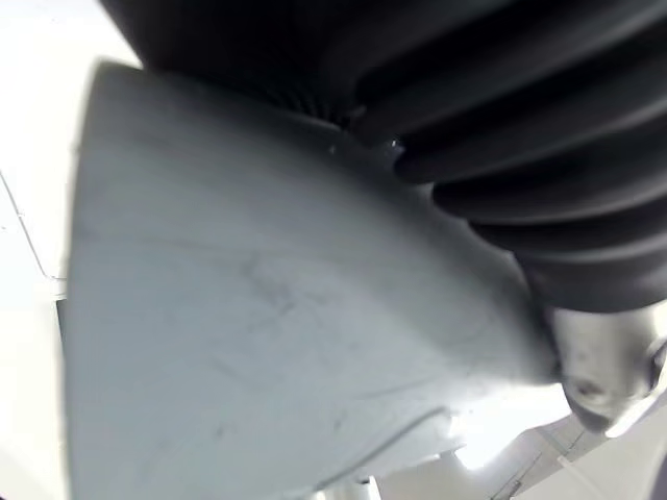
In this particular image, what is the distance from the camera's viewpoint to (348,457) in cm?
7.0

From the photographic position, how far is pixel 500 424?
8.8cm

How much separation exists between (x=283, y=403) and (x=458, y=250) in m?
0.057

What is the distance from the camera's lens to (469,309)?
83mm

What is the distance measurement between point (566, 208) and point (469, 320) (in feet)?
0.120

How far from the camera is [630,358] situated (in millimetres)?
81

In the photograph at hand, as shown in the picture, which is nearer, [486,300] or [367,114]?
[367,114]

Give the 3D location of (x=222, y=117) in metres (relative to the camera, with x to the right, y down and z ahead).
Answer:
(-0.023, -0.027, 0.061)

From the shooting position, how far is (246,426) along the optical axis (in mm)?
60

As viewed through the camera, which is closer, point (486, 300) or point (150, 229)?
point (150, 229)

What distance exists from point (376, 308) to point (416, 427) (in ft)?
0.110

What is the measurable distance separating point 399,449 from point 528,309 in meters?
0.053

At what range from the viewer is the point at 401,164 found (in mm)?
68

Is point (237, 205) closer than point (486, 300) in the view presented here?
Yes

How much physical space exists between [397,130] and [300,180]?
0.072 ft

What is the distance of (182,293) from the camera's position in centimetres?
5.6

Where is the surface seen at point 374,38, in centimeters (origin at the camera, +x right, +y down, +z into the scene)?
(0.5, -3.6, 5.1)

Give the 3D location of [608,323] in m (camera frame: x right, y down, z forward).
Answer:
(0.065, 0.016, 0.076)

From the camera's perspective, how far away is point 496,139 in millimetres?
54

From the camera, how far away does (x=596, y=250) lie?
0.203 feet
